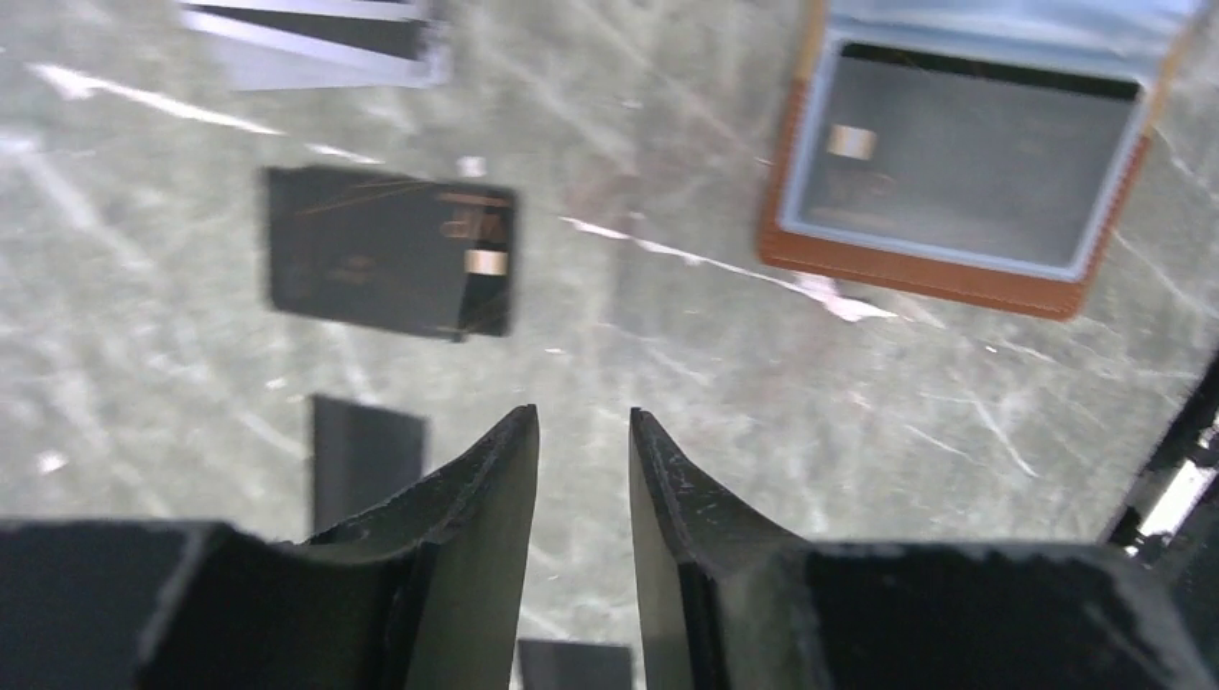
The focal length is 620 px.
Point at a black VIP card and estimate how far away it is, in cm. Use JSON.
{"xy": [391, 245], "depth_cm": 23.1}
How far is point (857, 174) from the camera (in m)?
0.191
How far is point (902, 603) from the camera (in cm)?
3.1
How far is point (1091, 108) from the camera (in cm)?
17.6
